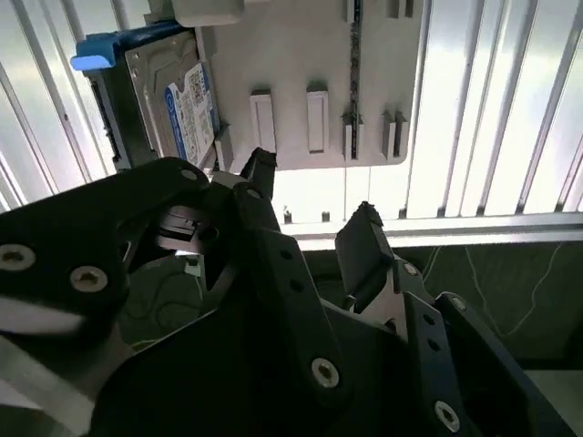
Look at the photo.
The camera is separated from the spot at [200, 205] by 0.105m.
The photo places the disk at pixel [173, 99] at a depth of 0.206m.
From the viewpoint of this photo, the spot at [43, 127] is 0.335m away.
